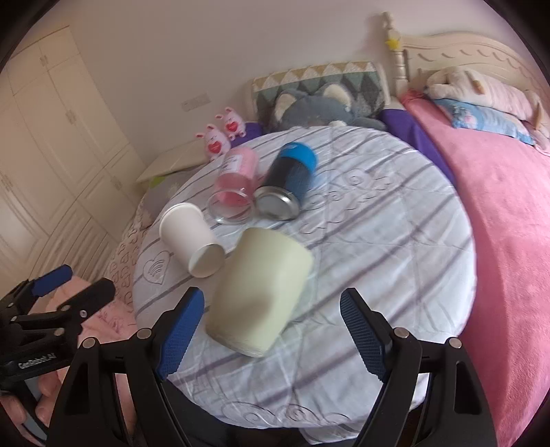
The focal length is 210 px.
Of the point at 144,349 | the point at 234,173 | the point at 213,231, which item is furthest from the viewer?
the point at 213,231

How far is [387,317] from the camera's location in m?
0.163

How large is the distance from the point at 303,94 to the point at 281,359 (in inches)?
39.70

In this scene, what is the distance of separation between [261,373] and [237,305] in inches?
2.87

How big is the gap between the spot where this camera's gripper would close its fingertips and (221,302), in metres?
0.068

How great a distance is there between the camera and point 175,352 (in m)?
0.072

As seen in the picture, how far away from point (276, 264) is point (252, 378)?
0.113 m

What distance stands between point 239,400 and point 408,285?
198 mm

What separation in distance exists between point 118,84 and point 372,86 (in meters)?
1.890

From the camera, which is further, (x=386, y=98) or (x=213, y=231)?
(x=386, y=98)

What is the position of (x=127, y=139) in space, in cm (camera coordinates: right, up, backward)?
(-141.1, 94.8, -157.0)

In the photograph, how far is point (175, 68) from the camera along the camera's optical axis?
100.2 centimetres

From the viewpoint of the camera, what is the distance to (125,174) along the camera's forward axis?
1612 mm

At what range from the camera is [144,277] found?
303 millimetres

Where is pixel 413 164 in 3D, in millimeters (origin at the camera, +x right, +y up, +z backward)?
(233, 116, -277)

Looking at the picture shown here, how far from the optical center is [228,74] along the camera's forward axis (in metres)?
1.024

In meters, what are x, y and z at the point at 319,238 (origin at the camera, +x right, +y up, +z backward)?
(0.058, -0.003, -0.251)

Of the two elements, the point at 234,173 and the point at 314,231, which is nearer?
the point at 314,231

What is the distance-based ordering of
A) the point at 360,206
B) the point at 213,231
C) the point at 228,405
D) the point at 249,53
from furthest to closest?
the point at 249,53, the point at 213,231, the point at 360,206, the point at 228,405

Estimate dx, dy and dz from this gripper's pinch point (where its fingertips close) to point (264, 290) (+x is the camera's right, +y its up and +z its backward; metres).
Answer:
(-0.007, -0.009, -0.042)

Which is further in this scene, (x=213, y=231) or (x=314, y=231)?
(x=213, y=231)

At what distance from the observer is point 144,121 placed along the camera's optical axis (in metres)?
1.401

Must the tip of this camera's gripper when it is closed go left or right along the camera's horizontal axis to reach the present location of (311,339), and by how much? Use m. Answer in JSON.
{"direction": "right", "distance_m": 0.036}

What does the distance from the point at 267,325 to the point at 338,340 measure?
6.6 cm

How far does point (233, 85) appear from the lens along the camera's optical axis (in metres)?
1.084

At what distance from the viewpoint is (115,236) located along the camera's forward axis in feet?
5.120

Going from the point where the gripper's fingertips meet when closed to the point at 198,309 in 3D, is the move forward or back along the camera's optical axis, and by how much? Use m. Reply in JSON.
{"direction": "back", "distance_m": 0.024}
